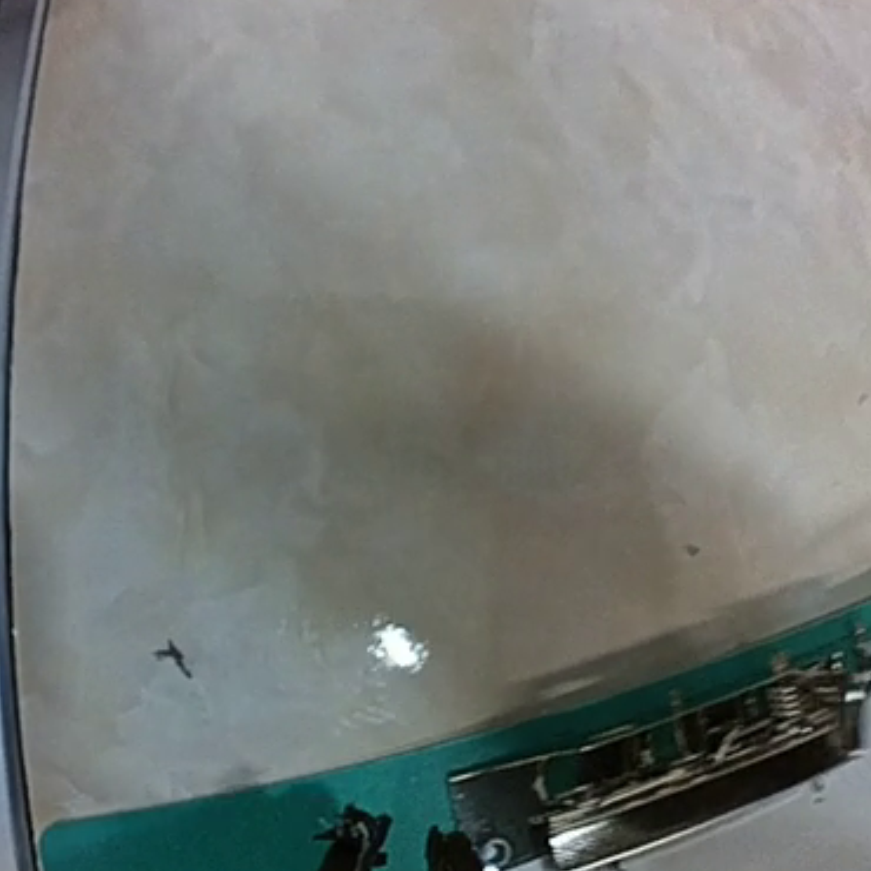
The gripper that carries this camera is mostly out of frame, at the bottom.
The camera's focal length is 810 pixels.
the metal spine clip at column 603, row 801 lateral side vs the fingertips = right
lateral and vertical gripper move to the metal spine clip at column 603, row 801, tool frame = 3.7 cm to the right, then 2.5 cm down
